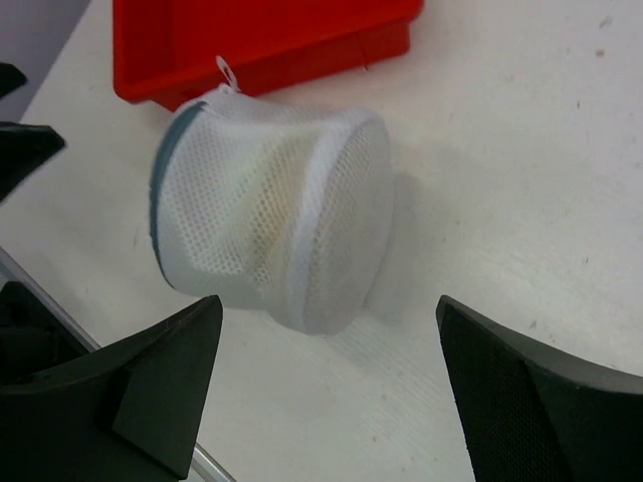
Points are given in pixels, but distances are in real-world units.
The distance from the point at 288,326 to the point at 18,32 is 55.9cm.
Relative to the camera, the point at 563,64 sits at a depth of 33.2cm.
Measured from the camera, the point at 18,32 is 50.1cm away.
The actual distance between the point at 460,225 and the point at 379,288 is close to 8.8cm.
